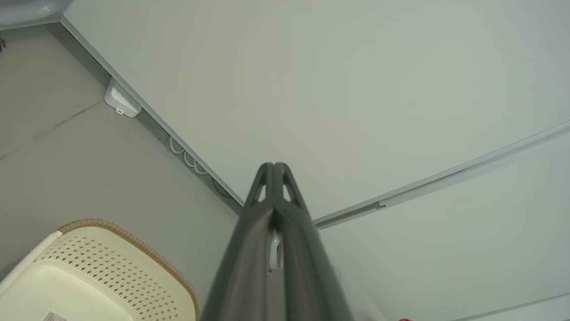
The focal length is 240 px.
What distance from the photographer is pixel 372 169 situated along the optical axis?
0.79 metres

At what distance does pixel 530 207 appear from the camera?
0.88m

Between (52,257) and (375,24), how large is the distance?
0.78 meters

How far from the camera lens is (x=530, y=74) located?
23.59 inches

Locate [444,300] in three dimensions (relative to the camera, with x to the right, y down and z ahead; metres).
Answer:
(0.865, 0.764, 1.315)

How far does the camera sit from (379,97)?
645 mm

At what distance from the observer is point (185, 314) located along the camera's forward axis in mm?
448

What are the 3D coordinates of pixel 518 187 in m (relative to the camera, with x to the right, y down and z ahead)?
(0.811, 0.096, 0.828)

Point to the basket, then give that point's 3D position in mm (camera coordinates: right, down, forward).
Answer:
(113, 279), at (-318, 221, 436)

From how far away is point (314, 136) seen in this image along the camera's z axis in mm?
718

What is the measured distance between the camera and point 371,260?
1.10m

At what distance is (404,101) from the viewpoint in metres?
0.65

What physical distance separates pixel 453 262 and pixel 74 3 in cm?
160.6

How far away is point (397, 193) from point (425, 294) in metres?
0.80

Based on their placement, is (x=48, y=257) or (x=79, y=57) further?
(x=79, y=57)

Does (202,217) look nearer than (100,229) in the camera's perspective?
No

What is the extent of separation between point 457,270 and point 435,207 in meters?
0.49

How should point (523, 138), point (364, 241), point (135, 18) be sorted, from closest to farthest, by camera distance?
1. point (135, 18)
2. point (523, 138)
3. point (364, 241)
